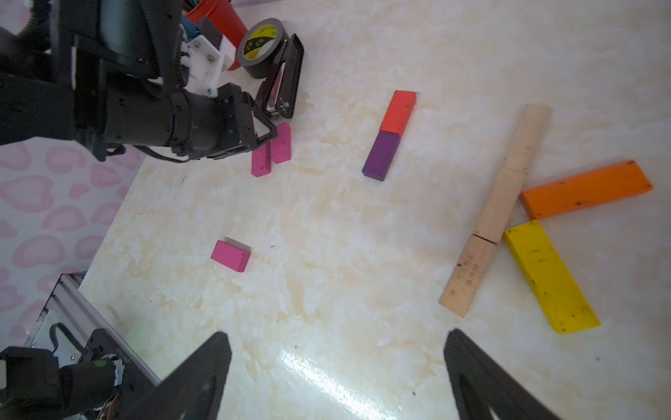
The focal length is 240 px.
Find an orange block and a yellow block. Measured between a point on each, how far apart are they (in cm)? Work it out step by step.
Orange block: at (584, 189), depth ≈ 22.1 cm
Yellow block: at (548, 276), depth ≈ 21.3 cm
Difference across the image ≈ 8.6 cm
Depth difference = 22.1 - 21.3 = 0.8 cm
Distance = sqrt(difference across the image^2 + depth difference^2) = sqrt(8.6^2 + 0.8^2) = 8.6 cm
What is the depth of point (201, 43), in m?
0.271
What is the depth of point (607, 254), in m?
0.213
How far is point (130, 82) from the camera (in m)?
0.196
